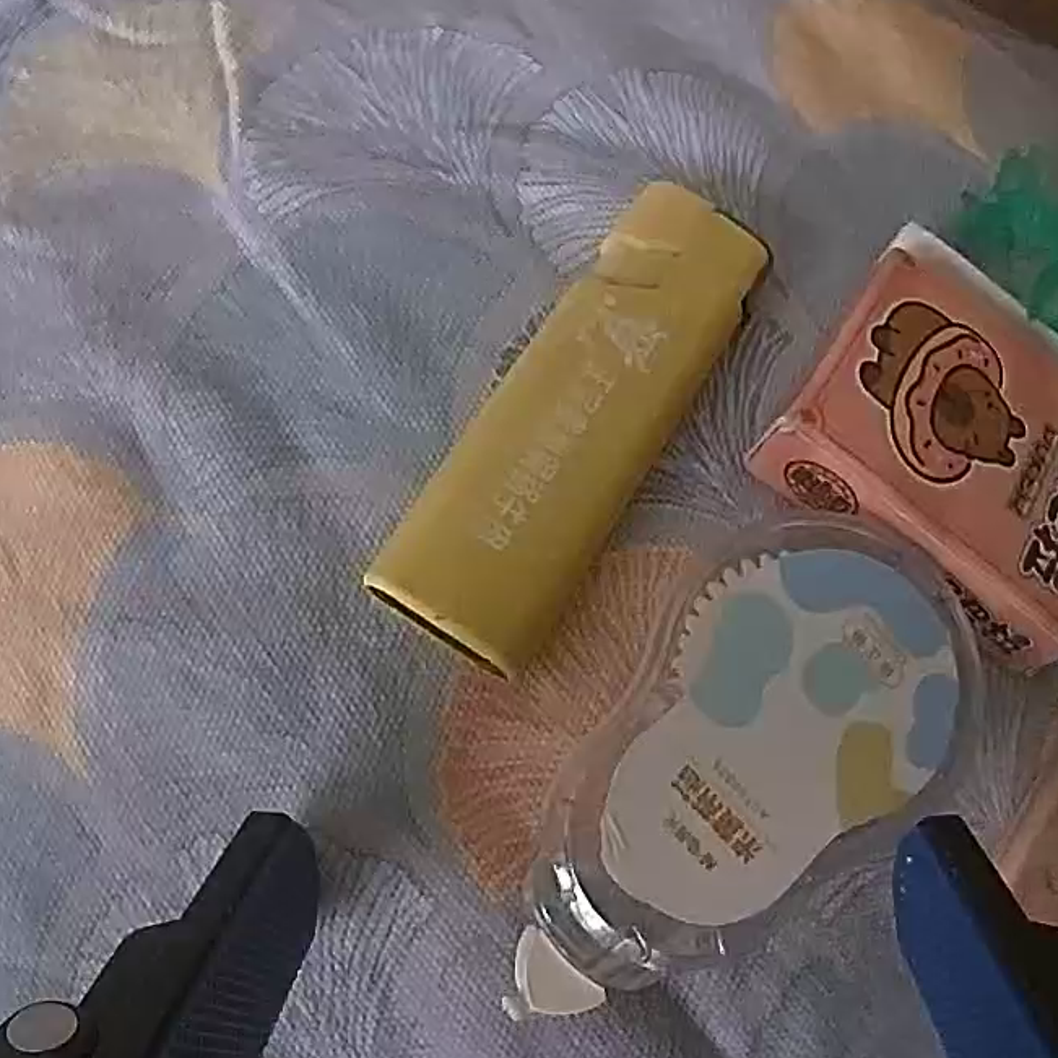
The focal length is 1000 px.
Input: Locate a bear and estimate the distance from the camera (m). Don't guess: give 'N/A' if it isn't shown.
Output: (x=956, y=459), 0.135m
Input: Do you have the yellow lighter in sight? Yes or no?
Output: yes
